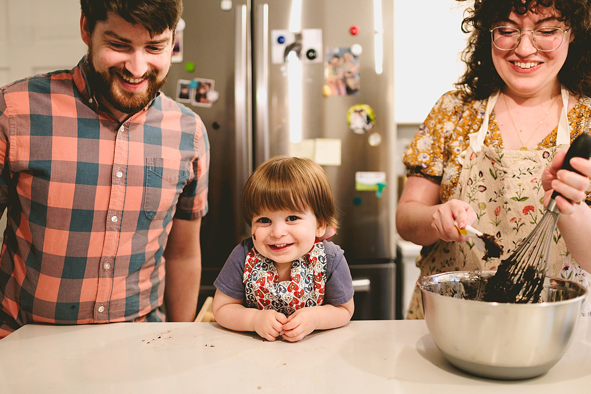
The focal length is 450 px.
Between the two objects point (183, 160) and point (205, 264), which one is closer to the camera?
point (183, 160)

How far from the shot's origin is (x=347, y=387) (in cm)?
66

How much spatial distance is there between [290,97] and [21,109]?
1.21 m

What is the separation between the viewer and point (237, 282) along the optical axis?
0.94 meters

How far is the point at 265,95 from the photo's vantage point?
2.03 m

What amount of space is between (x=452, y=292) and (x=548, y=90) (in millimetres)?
642

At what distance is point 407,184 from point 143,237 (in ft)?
2.28

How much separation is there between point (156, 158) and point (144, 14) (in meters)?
0.34

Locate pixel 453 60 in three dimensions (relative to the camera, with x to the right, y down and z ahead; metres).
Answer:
(0.84, -0.73, 2.42)

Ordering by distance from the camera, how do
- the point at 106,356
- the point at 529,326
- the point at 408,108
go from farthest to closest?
the point at 408,108
the point at 106,356
the point at 529,326

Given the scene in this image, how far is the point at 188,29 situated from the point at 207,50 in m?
0.12

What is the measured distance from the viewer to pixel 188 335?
87 cm

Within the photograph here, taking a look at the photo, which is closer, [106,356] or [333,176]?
[106,356]

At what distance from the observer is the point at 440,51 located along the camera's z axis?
240cm

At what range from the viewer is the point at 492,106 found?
1174 mm

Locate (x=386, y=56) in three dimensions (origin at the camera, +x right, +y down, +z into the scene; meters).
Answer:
(0.41, -0.64, 2.07)

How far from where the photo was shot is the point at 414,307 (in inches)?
50.3

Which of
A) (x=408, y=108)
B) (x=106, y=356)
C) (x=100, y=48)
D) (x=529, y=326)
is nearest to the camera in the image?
(x=529, y=326)

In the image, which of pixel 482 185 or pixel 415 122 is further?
pixel 415 122

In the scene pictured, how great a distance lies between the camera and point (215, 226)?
2.05 metres

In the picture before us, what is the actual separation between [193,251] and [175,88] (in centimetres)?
97

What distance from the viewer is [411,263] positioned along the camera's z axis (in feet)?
7.30

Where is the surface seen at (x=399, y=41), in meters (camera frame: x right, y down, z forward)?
(0.55, -0.82, 2.38)
